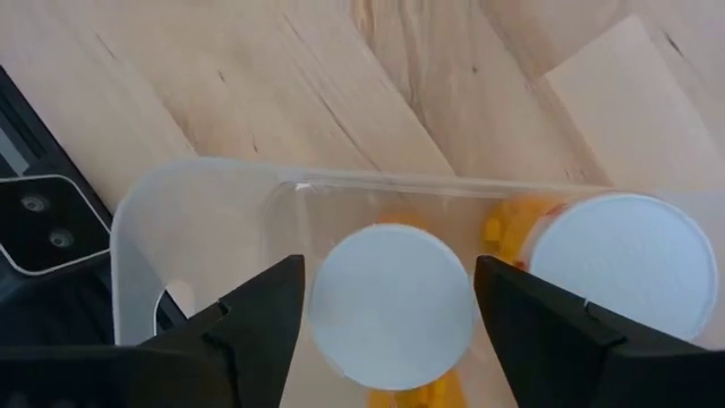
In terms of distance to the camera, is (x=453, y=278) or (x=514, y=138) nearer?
(x=453, y=278)

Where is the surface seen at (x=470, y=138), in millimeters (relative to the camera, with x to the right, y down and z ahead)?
(51, -31, 166)

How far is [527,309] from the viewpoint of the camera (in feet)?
0.260

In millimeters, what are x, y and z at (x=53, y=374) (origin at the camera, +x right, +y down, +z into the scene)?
(-29, 16, 34)

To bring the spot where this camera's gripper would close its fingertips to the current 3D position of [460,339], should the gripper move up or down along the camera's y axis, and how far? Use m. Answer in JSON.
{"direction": "down", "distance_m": 0.021}

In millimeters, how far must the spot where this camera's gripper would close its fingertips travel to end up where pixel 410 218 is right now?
64

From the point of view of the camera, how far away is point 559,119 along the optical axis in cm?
16.2

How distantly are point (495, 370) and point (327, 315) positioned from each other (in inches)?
4.24

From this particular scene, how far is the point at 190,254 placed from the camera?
18.6 cm

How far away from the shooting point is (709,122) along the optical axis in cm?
15.7

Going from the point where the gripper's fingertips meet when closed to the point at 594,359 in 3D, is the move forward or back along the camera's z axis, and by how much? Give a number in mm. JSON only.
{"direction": "back", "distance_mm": 49}

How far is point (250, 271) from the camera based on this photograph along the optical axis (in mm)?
185

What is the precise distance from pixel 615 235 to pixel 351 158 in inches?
4.26

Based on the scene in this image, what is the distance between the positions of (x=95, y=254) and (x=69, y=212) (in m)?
0.022

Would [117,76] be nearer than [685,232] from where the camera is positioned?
No

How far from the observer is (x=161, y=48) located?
0.576 ft

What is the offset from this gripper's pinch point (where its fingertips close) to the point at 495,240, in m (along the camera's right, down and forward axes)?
(0.050, -0.003, 0.053)

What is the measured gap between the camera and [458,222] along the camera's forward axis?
0.553 ft

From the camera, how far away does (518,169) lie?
0.167 metres

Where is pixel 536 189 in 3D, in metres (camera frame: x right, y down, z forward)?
(0.079, -0.007, 0.163)

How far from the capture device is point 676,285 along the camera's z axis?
0.100 m

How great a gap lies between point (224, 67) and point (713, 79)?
0.217 m

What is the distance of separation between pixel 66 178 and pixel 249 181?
0.086 m

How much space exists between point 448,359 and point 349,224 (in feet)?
0.269

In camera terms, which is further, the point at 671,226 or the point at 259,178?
the point at 259,178
